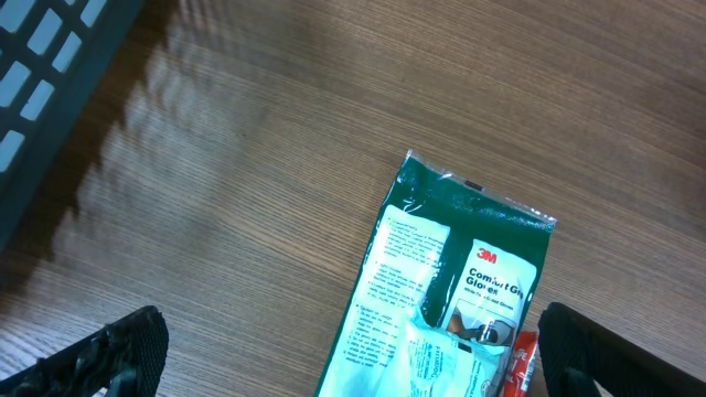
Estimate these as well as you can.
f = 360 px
Which direction, left or right, aligns the end effector with the package? Answer in JSON.
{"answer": "right"}
Is the gripper going to be short of the package even after moving 19 centimetres in the direction it points? Answer in JSON.
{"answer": false}
